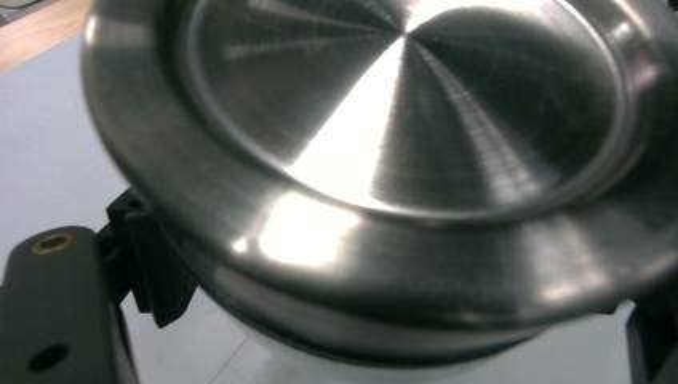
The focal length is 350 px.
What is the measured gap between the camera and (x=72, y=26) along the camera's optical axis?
34.3 centimetres

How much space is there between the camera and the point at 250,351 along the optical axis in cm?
18.1

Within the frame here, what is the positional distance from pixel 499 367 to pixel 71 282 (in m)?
0.194

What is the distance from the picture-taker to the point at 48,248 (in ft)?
0.231

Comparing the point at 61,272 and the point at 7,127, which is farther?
the point at 7,127

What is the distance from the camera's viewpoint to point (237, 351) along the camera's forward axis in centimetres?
18.0

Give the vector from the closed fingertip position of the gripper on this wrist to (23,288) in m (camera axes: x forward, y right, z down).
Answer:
(-0.048, -0.060, 0.021)

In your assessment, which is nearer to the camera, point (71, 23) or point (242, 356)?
point (242, 356)

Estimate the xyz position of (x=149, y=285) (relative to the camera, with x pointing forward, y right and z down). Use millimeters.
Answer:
(81, -44, 22)

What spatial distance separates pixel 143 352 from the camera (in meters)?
0.178

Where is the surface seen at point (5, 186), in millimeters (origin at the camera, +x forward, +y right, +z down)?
(224, -216, -4)

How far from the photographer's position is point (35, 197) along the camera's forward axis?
220mm

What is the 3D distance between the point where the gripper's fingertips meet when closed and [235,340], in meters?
0.127

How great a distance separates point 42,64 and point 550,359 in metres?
0.421

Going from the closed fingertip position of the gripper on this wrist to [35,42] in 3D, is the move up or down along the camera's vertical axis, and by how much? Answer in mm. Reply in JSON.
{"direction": "up", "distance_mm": 138}

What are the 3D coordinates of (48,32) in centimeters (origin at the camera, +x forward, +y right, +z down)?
(33.8, -28.5, -15.6)

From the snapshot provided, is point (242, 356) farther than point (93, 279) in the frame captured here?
Yes

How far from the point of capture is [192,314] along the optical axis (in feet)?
0.621

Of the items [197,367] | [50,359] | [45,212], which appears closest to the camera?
[50,359]

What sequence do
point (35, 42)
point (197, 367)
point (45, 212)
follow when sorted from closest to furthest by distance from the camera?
point (197, 367)
point (45, 212)
point (35, 42)

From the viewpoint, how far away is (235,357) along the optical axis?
17.9cm

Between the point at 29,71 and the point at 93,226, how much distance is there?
0.171m

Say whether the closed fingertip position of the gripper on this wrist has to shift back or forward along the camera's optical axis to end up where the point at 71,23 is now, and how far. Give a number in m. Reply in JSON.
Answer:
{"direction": "forward", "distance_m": 0.240}

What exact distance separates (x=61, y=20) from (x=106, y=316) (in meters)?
0.430

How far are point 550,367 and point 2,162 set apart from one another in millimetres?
362

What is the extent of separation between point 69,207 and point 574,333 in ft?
1.020

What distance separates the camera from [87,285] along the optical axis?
6.1cm
